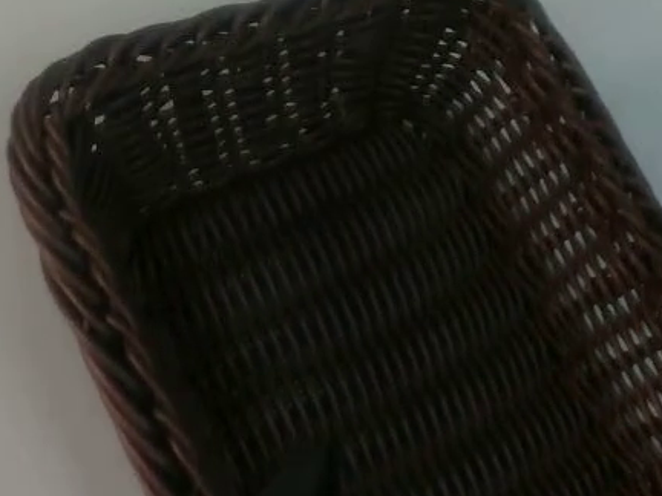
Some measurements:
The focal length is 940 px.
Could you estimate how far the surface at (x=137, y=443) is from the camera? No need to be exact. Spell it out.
twenty-five centimetres
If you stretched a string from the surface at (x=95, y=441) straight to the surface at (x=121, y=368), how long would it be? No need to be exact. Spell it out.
seven centimetres
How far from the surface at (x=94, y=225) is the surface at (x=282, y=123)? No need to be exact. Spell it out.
ten centimetres
